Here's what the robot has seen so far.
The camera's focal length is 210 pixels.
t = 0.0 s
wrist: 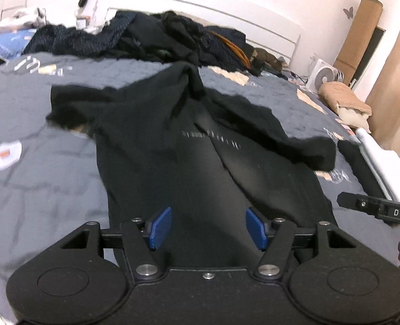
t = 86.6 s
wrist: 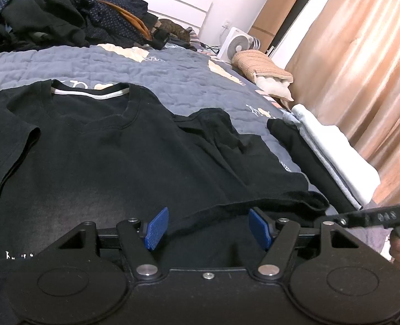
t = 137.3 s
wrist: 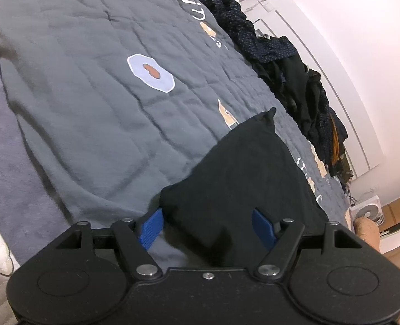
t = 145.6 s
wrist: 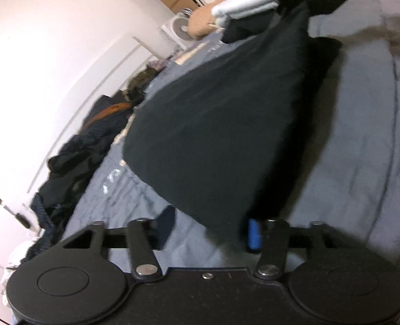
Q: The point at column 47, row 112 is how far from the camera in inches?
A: 54.6
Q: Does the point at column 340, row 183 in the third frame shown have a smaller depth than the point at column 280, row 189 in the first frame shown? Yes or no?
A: No
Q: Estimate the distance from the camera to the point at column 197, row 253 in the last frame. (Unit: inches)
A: 6.6
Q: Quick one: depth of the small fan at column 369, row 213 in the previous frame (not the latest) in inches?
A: 56.5
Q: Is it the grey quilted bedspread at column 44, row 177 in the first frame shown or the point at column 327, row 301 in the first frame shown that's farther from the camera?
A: grey quilted bedspread at column 44, row 177 in the first frame shown
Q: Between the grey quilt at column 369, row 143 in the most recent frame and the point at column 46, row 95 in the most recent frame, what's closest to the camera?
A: grey quilt at column 369, row 143 in the most recent frame
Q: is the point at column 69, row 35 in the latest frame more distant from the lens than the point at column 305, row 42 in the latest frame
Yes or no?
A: Yes
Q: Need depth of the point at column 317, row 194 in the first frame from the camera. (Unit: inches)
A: 12.2
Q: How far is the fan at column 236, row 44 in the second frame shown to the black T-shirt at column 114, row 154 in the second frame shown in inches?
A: 66.9
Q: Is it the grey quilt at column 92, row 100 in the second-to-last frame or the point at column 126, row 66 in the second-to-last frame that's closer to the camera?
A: grey quilt at column 92, row 100 in the second-to-last frame
